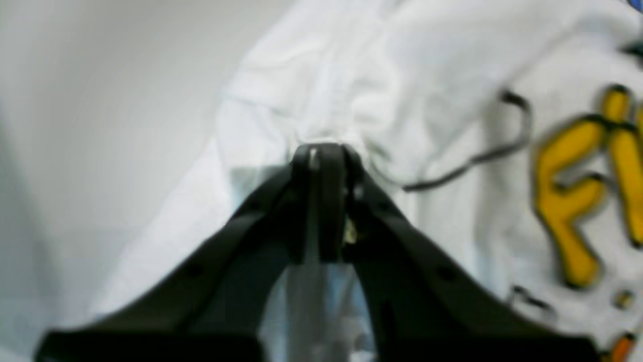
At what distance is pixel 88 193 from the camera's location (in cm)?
12.9

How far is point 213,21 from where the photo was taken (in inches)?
4.97

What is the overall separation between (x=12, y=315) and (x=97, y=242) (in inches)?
2.31

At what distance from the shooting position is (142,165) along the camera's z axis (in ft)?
0.421

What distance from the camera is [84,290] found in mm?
131

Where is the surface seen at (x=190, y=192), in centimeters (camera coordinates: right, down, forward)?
(-6.4, 0.4, 12.8)

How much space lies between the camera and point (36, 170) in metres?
0.128

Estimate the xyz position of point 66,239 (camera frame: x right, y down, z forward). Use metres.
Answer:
(-0.126, 0.027, 0.129)

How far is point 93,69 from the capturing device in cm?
12.7

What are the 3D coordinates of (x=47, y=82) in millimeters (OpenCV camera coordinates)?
(-133, -48, 127)

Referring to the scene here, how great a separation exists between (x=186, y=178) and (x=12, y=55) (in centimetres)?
10.3

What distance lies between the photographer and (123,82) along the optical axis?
0.416 feet

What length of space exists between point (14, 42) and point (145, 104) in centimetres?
7.2

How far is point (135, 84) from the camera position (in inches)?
4.99

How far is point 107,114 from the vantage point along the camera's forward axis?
0.127 m

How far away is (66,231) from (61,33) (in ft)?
0.307

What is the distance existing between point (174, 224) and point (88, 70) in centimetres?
8.4
